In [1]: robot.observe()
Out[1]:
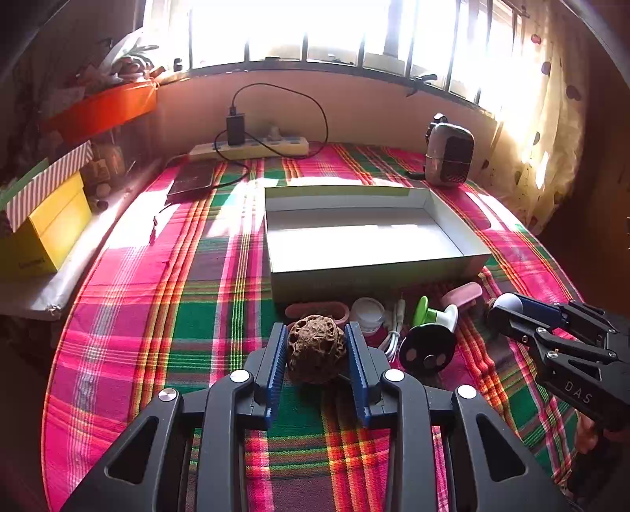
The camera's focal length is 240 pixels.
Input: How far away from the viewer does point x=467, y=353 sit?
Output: 0.173 m.
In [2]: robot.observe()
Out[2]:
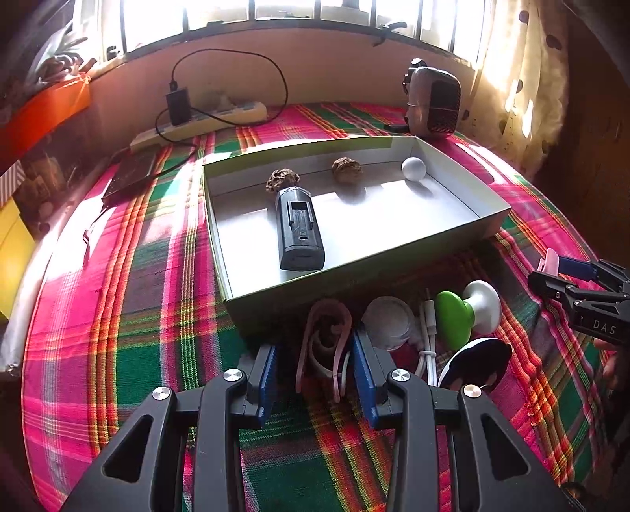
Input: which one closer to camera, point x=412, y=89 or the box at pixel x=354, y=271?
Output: The box at pixel x=354, y=271.
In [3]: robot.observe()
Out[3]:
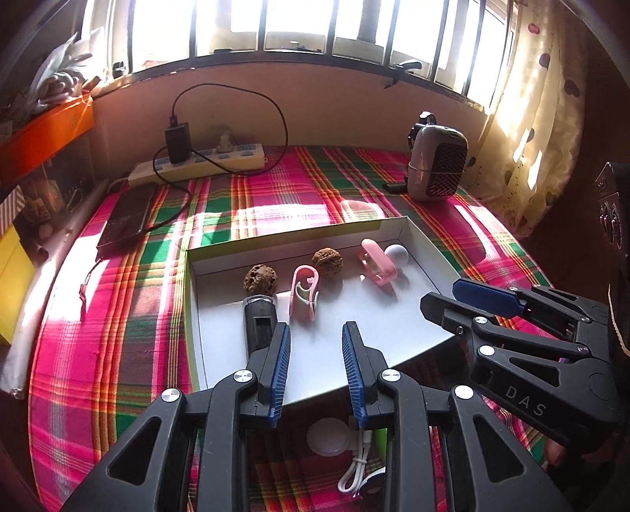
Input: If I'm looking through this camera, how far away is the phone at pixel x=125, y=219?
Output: 0.254 m.
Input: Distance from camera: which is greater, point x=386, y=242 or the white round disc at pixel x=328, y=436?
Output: Point x=386, y=242.
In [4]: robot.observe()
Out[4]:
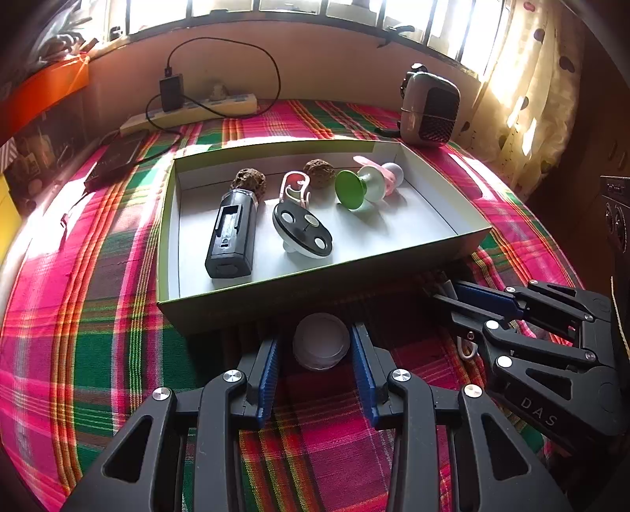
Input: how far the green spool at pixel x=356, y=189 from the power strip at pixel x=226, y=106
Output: 0.310 m.
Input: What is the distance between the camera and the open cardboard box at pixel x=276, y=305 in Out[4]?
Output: 0.124 m.
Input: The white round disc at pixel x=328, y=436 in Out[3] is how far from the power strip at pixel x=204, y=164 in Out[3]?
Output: 0.409 m.
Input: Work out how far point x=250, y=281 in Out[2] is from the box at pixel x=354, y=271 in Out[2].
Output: 0.066 m.
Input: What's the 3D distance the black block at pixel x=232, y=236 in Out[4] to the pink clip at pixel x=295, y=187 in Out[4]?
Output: 0.080 m.
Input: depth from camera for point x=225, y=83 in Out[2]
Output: 0.372 m.
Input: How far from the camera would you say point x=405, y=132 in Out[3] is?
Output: 0.522 m.
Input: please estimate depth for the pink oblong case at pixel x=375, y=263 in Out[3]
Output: 0.225 m.
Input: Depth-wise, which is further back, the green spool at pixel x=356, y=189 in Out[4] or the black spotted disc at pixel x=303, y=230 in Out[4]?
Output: The green spool.
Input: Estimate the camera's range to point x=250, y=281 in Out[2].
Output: 0.146 m.
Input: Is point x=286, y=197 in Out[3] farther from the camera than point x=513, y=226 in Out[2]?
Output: Yes.
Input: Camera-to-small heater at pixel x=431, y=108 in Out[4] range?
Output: 0.285 m.
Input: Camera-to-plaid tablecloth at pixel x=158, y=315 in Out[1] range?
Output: 0.180 m.
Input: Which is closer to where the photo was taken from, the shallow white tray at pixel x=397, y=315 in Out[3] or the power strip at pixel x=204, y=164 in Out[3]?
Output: The shallow white tray.
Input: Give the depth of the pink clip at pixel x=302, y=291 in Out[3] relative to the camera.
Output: 0.205 m.
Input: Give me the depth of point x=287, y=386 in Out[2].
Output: 0.110 m.
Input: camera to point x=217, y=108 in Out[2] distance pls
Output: 0.355 m.
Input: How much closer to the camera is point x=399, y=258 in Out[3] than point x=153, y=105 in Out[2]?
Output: 0.099 m.
